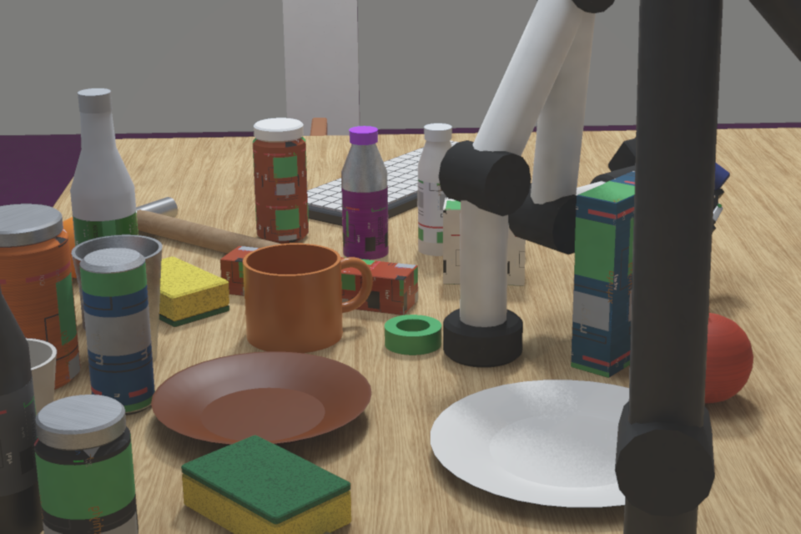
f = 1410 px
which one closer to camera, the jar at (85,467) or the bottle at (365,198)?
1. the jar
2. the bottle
1
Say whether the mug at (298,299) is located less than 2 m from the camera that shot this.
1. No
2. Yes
2
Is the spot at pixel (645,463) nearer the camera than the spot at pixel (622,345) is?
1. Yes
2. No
1
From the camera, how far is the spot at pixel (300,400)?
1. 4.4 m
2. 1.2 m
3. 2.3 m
2
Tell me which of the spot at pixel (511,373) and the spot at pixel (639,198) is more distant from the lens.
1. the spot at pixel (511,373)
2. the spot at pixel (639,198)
1
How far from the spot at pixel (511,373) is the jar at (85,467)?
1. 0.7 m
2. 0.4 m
2
